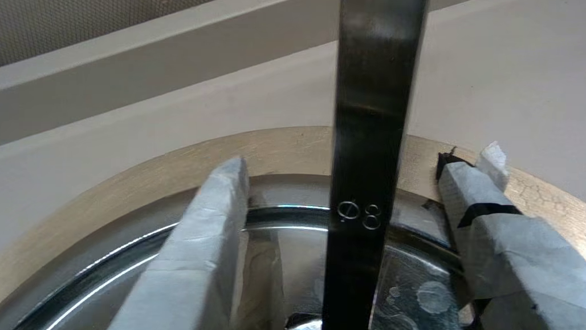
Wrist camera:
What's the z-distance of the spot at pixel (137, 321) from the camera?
The camera is 5.7 centimetres from the spot at pixel (137, 321).
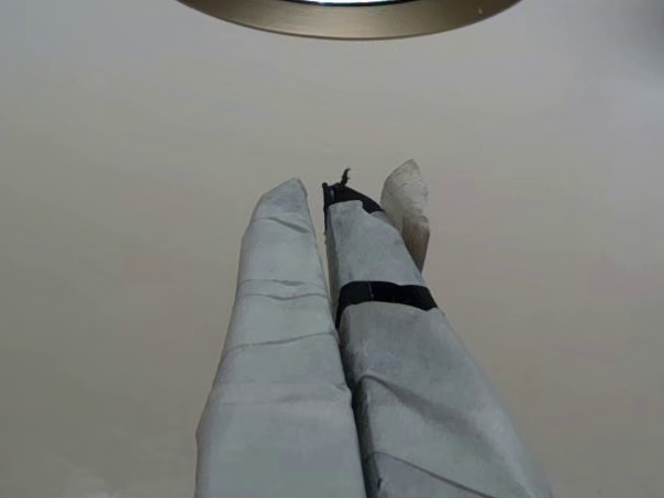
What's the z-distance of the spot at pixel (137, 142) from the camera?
The camera is 36.7 centimetres from the spot at pixel (137, 142).
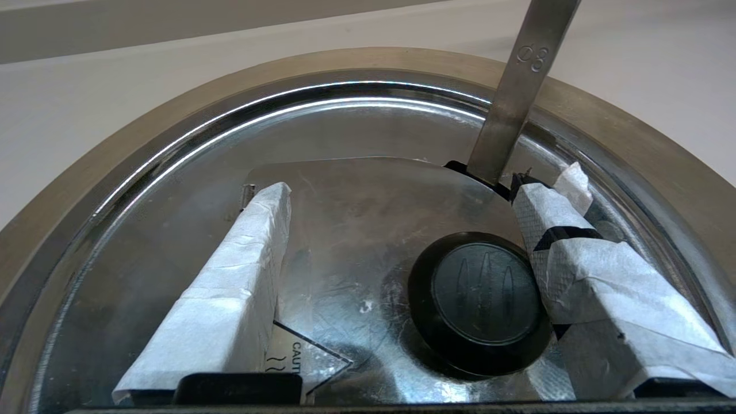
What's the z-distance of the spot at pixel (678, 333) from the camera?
The camera is 6.8 centimetres from the spot at pixel (678, 333).
